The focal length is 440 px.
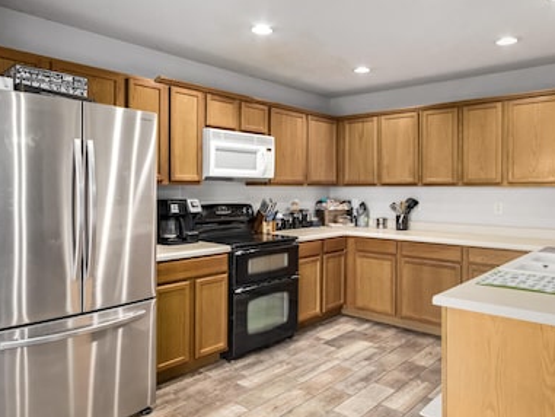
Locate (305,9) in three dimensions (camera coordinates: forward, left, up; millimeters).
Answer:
(2725, -180, 1286)

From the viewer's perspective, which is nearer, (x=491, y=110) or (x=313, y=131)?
(x=491, y=110)

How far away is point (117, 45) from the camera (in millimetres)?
3405

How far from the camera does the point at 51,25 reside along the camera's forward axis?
9.94 feet

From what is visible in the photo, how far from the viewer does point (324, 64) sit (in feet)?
13.2

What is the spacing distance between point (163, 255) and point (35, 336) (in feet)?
2.98

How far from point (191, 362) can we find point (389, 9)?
278 centimetres

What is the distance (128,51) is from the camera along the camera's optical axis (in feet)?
11.4

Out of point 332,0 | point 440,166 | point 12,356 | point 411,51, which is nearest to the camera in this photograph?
point 12,356

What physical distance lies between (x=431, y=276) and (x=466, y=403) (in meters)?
2.27

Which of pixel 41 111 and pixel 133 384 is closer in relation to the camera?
pixel 41 111

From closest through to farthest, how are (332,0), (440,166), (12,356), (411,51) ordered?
(12,356)
(332,0)
(411,51)
(440,166)

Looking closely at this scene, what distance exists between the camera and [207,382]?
3.16m

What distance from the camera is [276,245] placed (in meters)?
3.76

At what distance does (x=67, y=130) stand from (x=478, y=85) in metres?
3.90

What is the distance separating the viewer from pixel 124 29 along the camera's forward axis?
3153 mm

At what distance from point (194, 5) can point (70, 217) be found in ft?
4.87

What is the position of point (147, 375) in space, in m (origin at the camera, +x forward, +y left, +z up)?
(2.70, 0.78, -0.99)

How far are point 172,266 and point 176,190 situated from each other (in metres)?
0.97

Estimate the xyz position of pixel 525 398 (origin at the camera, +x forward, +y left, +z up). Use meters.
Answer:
(1.76, -0.98, -0.75)

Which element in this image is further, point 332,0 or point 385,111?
point 385,111

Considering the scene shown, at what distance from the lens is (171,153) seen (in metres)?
3.42

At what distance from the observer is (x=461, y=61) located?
12.6 ft
